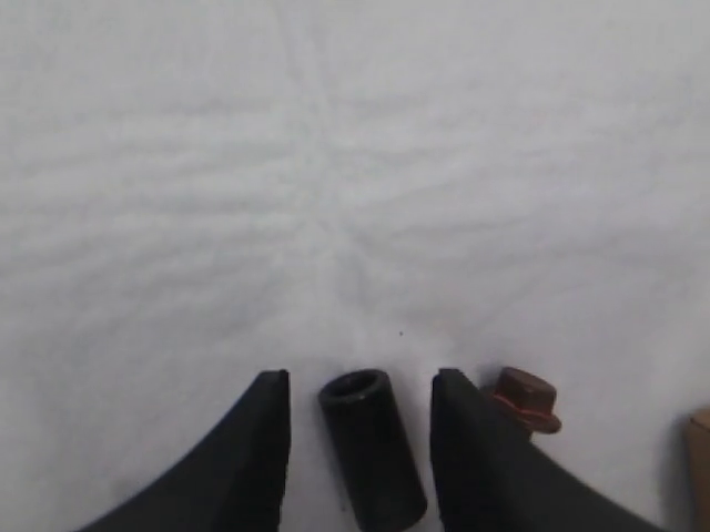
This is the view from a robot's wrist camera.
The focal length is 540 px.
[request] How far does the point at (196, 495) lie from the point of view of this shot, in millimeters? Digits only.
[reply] 67
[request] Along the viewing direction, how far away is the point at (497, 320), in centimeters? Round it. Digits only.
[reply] 15
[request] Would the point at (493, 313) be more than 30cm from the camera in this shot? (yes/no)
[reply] No
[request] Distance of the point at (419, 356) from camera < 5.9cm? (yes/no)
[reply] No
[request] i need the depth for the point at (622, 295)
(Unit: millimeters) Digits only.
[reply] 152
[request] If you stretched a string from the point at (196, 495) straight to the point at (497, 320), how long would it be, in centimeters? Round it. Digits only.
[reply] 10
